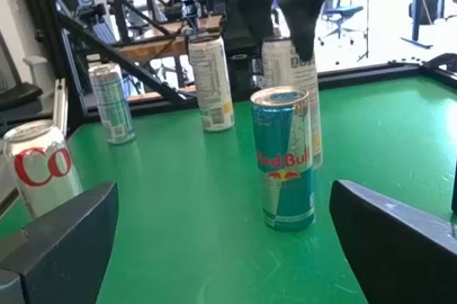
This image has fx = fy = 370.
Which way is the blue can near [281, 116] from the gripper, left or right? Right.
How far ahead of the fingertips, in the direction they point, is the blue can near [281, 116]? 20.5 centimeters.
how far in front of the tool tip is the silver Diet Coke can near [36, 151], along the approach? 25.1 centimeters.
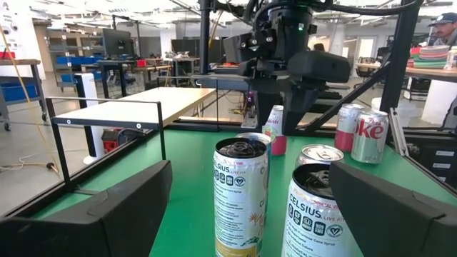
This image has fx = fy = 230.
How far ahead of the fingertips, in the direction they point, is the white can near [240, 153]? 10.8 centimeters.
